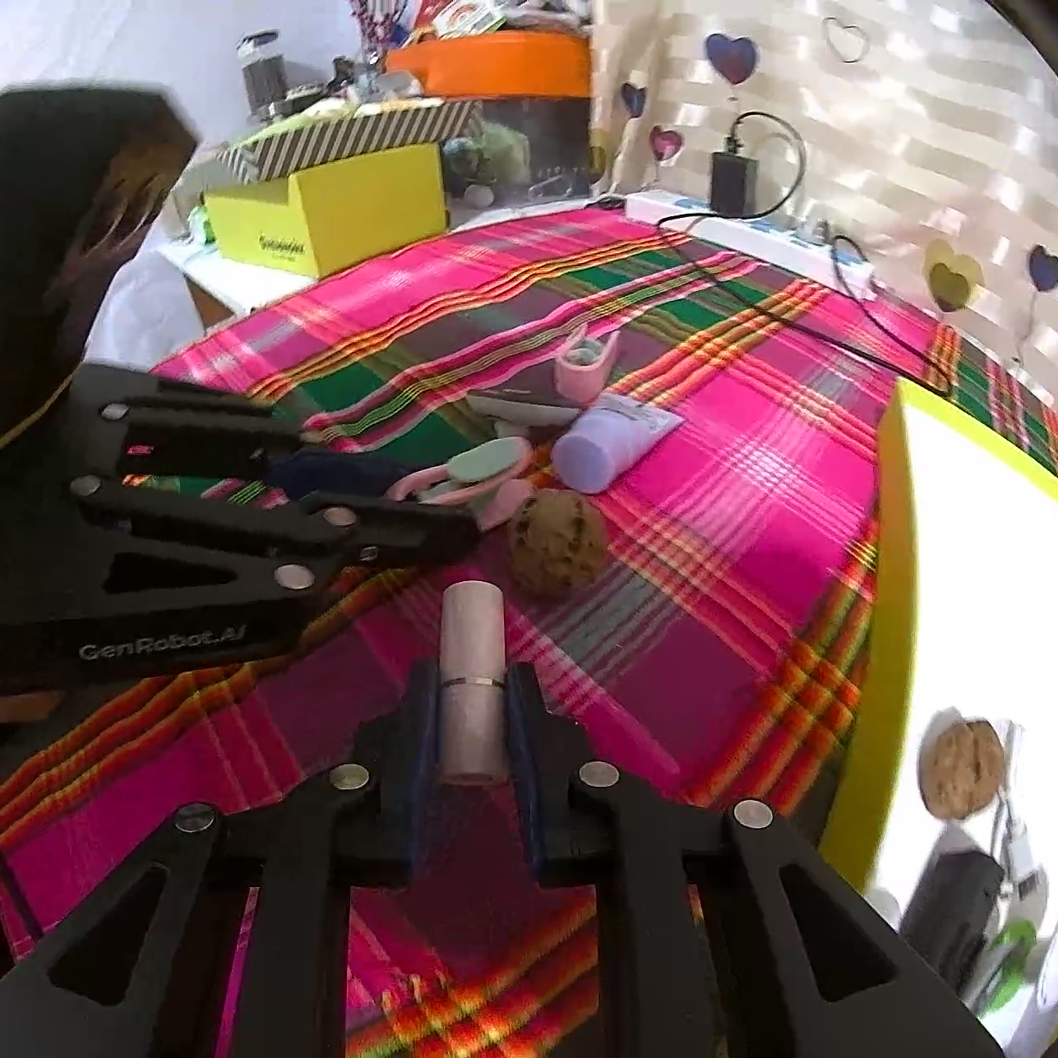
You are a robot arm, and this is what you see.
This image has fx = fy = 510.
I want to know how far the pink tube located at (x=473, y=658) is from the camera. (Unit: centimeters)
11.7 centimeters
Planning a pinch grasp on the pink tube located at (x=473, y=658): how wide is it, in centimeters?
1.5 centimeters
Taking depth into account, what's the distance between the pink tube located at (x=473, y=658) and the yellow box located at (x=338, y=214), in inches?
14.9 inches
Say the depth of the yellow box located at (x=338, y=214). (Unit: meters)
0.331 meters
